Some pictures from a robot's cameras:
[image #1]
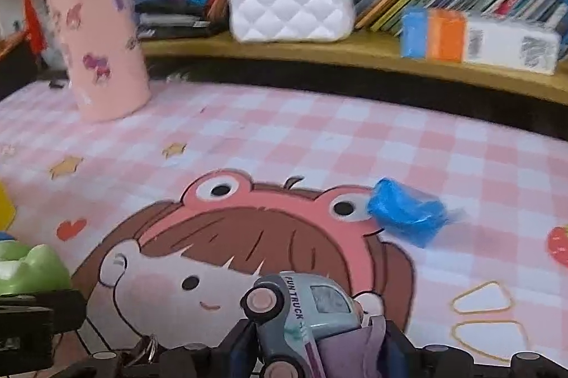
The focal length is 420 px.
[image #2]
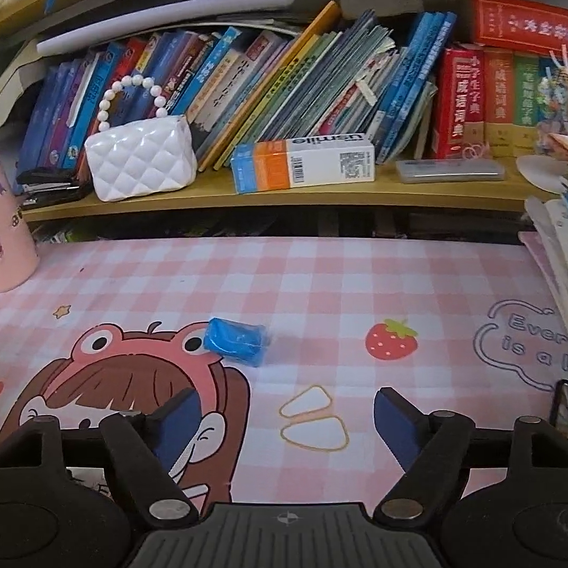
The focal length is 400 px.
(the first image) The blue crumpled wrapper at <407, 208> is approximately 27 mm in width.
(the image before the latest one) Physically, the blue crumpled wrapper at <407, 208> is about 42 mm in length.
